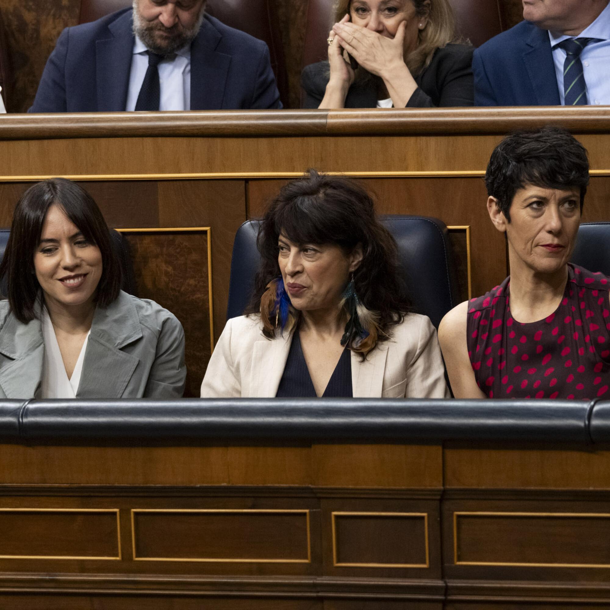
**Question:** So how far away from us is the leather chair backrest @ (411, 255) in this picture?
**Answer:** Roughly 8.3 feet from the viewpoint.

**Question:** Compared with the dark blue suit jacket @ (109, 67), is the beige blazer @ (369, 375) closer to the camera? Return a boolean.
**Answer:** True

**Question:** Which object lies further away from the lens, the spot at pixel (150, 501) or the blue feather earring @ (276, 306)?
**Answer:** the blue feather earring @ (276, 306)

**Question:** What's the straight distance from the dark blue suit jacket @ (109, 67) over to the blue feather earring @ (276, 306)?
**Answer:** I get 3.1 feet.

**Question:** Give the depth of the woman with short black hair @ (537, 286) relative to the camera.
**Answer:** Estimated at 7.7 feet.

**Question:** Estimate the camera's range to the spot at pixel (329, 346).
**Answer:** Maybe 8.2 feet.

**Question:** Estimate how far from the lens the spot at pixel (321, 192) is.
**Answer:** Somewhere near 8.1 feet.

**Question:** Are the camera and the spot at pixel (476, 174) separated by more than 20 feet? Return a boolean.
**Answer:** False

